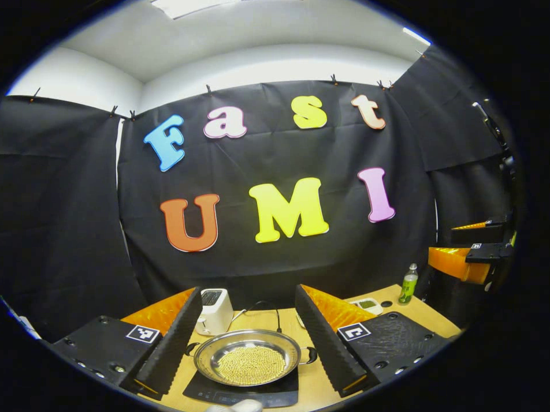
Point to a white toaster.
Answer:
(214,311)

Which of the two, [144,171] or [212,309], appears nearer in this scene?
[212,309]

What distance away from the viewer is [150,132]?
80.4cm

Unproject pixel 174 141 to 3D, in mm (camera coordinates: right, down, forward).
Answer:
(-517, -391, 808)

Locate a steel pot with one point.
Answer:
(247, 359)

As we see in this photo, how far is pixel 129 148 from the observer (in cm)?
79.0

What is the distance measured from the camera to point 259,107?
0.85m

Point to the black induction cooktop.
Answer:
[241, 392]

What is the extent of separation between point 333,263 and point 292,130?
0.76 m

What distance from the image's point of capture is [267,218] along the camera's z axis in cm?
81.3

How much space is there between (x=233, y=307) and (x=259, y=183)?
0.70m

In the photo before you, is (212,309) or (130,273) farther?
(130,273)

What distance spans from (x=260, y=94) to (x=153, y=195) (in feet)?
2.79

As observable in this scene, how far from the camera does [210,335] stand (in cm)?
46.6

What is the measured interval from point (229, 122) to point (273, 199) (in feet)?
1.65

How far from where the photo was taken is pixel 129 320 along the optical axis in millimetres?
60

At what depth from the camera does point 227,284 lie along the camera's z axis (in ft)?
2.54

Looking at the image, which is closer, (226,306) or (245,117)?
(226,306)

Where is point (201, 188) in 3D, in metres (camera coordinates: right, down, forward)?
(-0.340, -0.095, 0.804)

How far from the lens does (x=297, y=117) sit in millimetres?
857

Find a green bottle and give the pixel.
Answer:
(407, 284)
